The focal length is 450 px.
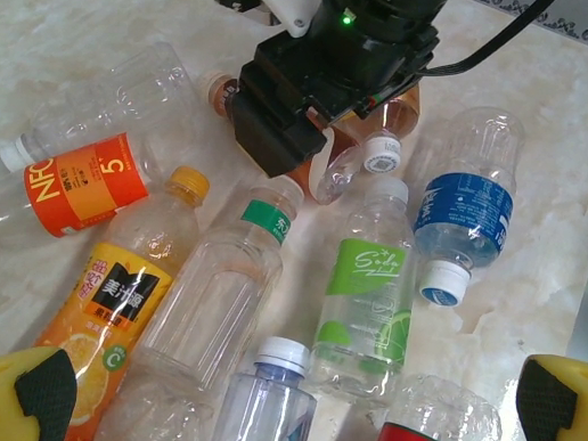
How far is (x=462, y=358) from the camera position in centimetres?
32.4

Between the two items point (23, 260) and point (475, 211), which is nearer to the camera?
point (475, 211)

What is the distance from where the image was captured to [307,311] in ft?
1.099

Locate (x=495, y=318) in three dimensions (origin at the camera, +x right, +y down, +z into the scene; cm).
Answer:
(15.1, 7.4, 33.8)

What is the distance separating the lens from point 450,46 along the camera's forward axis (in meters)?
0.475

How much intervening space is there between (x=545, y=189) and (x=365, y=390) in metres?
0.258

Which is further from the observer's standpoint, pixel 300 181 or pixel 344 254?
pixel 300 181

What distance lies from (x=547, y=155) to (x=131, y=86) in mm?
393

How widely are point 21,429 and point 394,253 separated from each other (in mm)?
247

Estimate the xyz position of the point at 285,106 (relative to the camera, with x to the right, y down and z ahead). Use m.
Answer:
(-0.005, -0.066, 0.260)

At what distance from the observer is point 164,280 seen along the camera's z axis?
29.3 centimetres

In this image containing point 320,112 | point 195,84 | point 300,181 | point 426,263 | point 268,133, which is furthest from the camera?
point 195,84

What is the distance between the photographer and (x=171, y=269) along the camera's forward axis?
29.8 cm

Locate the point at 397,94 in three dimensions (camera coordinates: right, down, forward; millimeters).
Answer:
(65, -80, 281)

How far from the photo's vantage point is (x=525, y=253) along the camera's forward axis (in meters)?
0.365

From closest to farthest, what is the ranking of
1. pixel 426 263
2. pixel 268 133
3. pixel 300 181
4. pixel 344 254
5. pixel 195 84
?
pixel 268 133
pixel 344 254
pixel 426 263
pixel 300 181
pixel 195 84

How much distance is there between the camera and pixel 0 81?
1.389 ft

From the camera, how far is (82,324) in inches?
10.44

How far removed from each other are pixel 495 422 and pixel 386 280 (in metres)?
0.102

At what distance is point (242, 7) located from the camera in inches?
11.16

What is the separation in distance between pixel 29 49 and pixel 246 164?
26.4cm

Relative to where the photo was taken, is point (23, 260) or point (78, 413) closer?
point (78, 413)

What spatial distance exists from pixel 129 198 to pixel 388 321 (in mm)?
198
